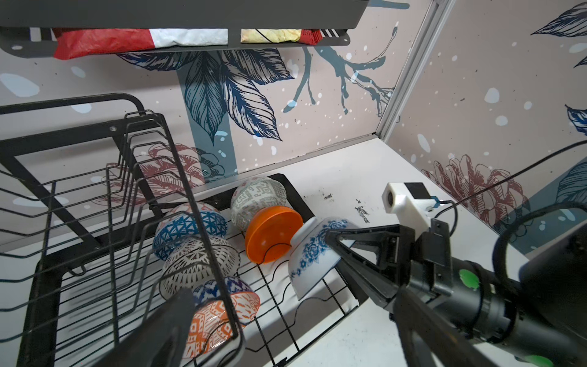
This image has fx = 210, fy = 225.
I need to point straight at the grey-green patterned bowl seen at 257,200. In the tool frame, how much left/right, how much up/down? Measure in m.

To center the grey-green patterned bowl seen at 257,200 on the tool axis, the gripper moves 0.076 meters left and 0.157 meters down.

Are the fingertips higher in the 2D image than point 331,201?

No.

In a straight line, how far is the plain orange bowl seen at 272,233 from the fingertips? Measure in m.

About 0.298 meters from the plain orange bowl seen at 272,233.

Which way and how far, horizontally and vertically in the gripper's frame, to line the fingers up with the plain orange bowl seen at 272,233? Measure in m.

To line the gripper up with the plain orange bowl seen at 272,233 in its own frame, it should move 0.036 meters left and 0.172 meters down.

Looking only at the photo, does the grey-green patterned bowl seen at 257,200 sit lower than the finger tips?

No.

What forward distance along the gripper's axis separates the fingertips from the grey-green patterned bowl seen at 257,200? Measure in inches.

Roughly 12.8 inches.

